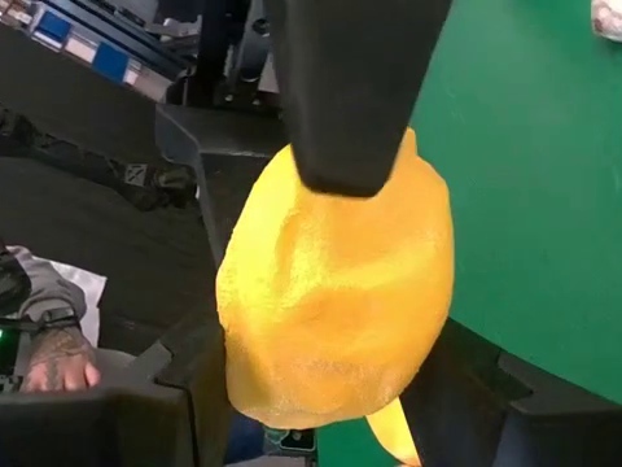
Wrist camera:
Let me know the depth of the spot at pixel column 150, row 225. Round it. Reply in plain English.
Maybe 239 cm.
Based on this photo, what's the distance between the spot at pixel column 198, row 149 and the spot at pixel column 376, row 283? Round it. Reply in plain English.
Around 9 cm.
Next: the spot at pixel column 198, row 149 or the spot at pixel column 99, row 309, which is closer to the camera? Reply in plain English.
It looks like the spot at pixel column 198, row 149 is nearer.
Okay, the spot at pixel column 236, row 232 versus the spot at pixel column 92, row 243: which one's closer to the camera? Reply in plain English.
The nearer one is the spot at pixel column 236, row 232.
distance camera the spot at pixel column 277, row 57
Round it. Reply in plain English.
Looks like 6 cm.
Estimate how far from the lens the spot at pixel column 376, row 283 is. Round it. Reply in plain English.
The spot at pixel column 376, row 283 sits about 8 cm away.
